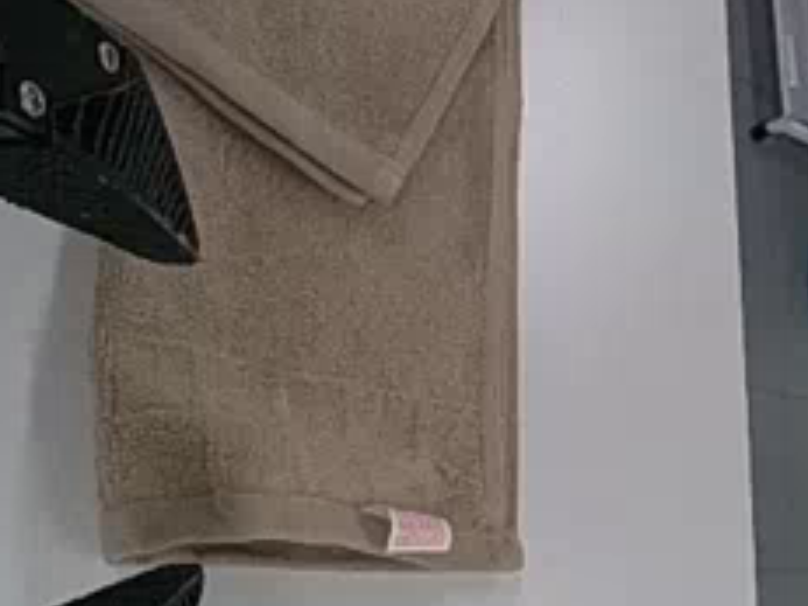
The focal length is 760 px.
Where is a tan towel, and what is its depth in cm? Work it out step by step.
Location: (309, 359)
Edge pixels: (99, 283), (515, 283)
Apparent span = 515 - 99 = 416 px
Actual span ≈ 16.9 cm
Depth = focal length * actual span / apparent span = 760 * 16.9 / 416 = 30.9 cm
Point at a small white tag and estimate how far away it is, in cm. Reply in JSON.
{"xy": [417, 530], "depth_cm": 26.8}
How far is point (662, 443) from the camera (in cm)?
38.7
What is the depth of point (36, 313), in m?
0.243
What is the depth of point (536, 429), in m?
0.345
